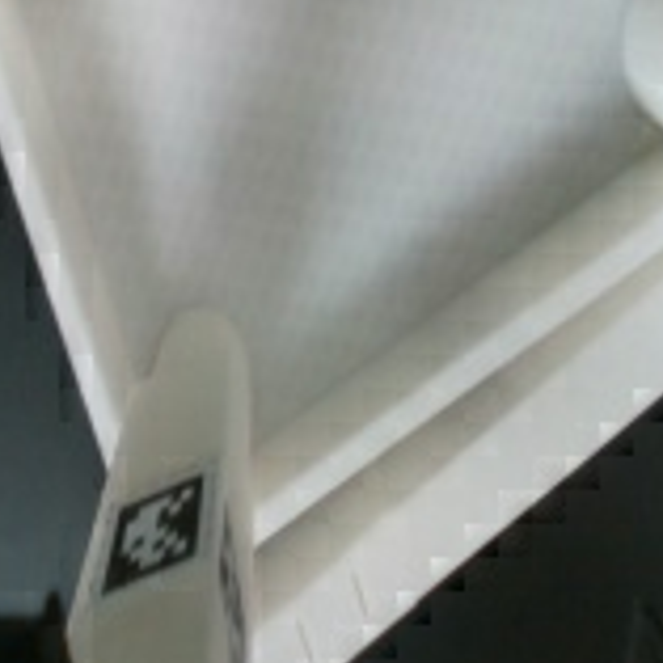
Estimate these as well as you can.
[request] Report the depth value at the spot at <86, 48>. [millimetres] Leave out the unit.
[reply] 195
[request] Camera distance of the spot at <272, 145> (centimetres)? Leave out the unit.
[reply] 21
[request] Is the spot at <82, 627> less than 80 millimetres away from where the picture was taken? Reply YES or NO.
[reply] NO
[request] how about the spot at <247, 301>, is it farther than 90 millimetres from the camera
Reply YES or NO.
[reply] YES
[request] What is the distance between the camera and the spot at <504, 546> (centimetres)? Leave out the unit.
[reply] 24
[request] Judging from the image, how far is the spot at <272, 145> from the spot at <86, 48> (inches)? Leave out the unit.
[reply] 2
